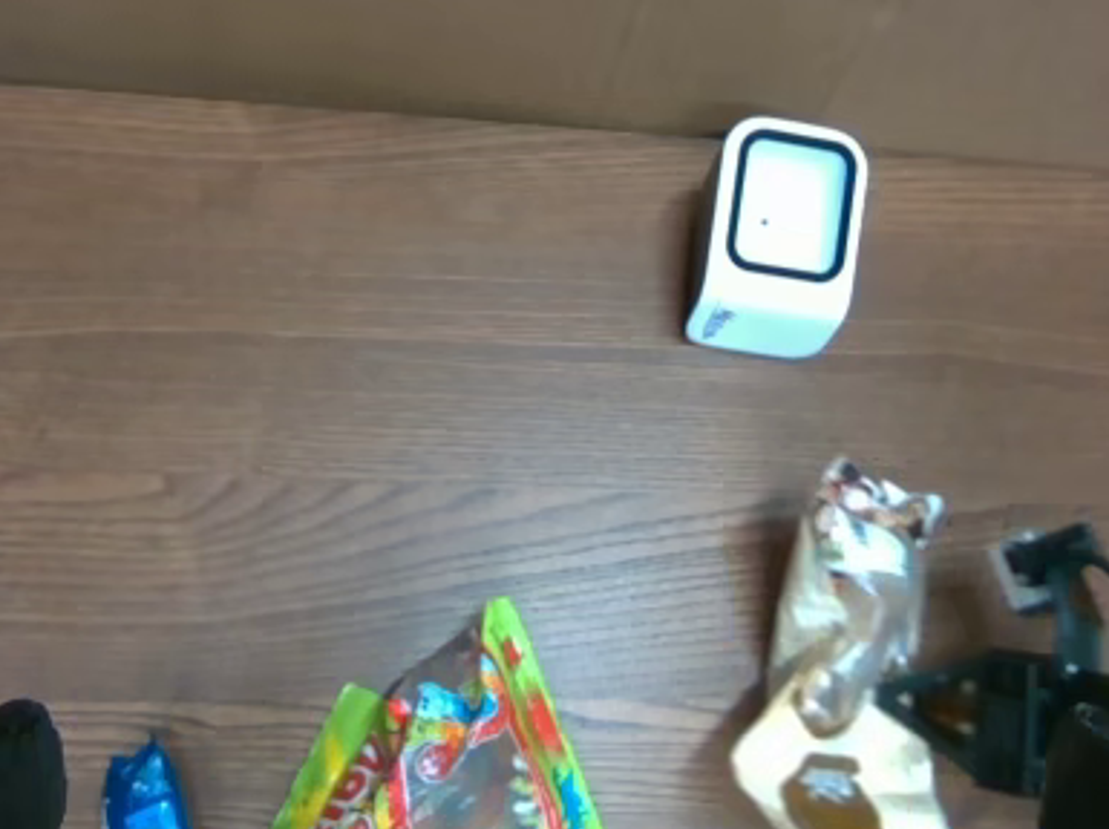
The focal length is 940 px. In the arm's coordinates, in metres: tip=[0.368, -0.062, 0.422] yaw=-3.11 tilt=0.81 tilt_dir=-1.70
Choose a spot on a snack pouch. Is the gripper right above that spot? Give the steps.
Snack pouch: pixel (439, 795)
Spot straight below the gripper: (407, 758)
Error right in the picture ~ 0.015 m
Error up in the picture ~ -0.016 m
Picture right, in the arm's axes = (cos(yaw), sin(yaw)) = (cos(-3.11), sin(-3.11)) = (-1.000, -0.032)
Picture up, in the arm's axes = (-sin(yaw), cos(yaw)) = (0.032, -1.000)
Move = error right * picture right + error up * picture up = 0.015 * (-1.000, -0.032) + (-0.016) * (0.032, -1.000) = (-0.016, 0.016) m
Goal = tip + move = (0.368, -0.062) + (-0.016, 0.016) = (0.352, -0.046) m
Length of the move = sqrt((-0.016)**2 + 0.016**2) = 0.023 m
Lined up (within 0.02 m)? 0.023 >= 0.02, so no
